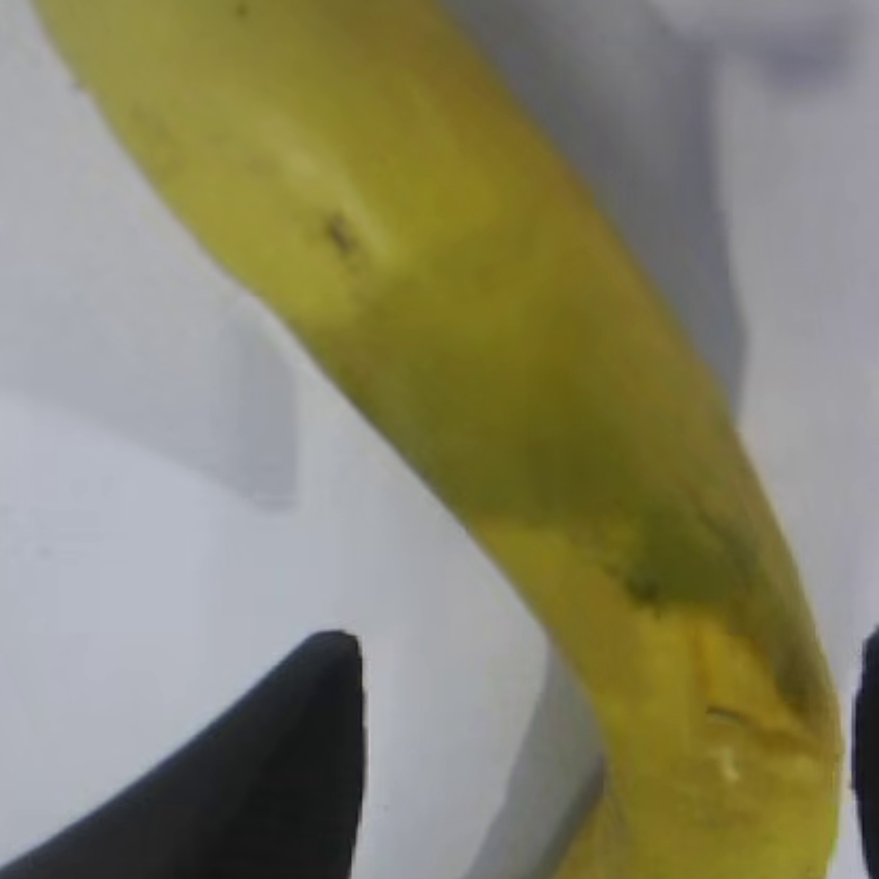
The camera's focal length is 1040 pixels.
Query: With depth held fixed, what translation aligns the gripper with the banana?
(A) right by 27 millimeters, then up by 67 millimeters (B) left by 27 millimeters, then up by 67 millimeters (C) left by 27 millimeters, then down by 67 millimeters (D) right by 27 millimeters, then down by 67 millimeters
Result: (B)
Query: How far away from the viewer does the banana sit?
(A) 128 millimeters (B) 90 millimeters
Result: (B)
